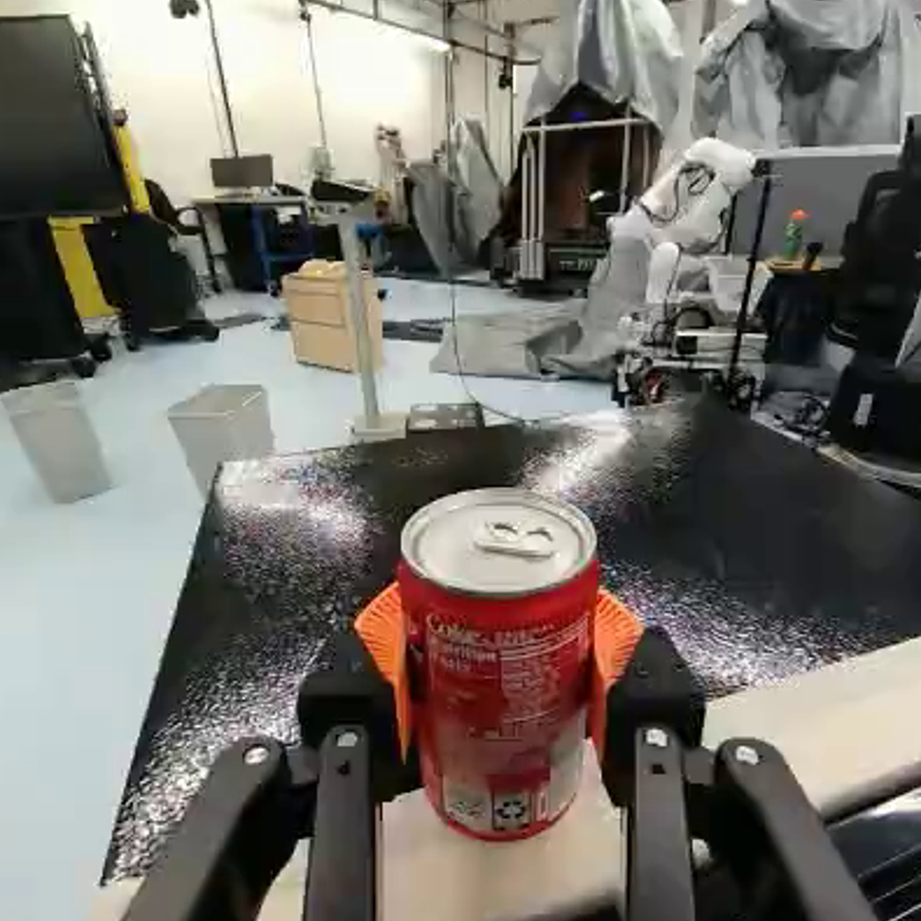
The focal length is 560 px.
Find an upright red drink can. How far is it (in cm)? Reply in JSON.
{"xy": [500, 684], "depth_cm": 15.4}
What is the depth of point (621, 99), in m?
4.390
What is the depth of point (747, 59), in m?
3.018
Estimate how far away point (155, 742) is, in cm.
23.9
